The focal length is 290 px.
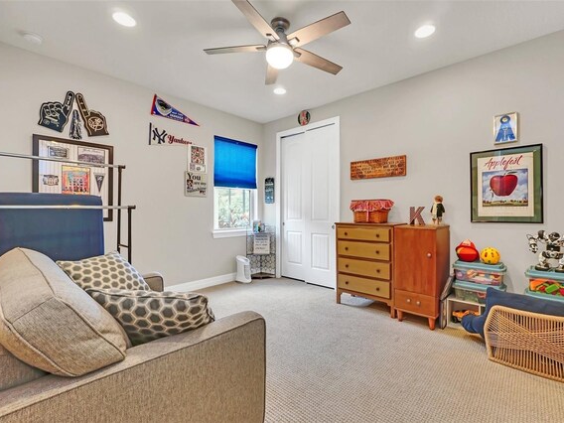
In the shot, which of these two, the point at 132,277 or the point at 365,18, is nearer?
the point at 132,277

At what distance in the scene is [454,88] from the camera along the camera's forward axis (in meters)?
2.94

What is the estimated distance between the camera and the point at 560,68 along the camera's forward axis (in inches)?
93.4

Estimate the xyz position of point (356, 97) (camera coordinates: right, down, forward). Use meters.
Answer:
(0.99, -1.50, 3.75)

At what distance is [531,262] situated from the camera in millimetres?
2501

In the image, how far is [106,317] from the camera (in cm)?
96

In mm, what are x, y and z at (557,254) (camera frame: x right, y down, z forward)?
(2219, 347, 2227)

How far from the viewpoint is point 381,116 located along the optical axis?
3.52 metres

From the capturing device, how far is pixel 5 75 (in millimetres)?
2709

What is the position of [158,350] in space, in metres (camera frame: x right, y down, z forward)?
(-0.41, 0.46, 0.98)

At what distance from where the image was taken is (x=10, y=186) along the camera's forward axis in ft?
9.00

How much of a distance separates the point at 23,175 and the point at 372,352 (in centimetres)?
350

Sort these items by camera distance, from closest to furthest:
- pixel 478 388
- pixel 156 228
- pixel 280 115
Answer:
pixel 478 388 → pixel 156 228 → pixel 280 115

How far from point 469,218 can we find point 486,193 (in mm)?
295

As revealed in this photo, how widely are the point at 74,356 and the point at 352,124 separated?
370cm

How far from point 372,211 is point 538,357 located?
71.2 inches

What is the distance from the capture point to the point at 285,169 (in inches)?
186

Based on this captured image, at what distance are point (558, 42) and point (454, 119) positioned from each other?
3.09 feet

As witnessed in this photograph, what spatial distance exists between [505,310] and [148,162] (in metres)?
3.86

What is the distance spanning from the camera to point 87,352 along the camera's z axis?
837mm

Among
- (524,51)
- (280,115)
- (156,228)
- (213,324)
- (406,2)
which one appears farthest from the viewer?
(280,115)

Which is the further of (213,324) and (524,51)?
(524,51)

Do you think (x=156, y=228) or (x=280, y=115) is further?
(x=280, y=115)
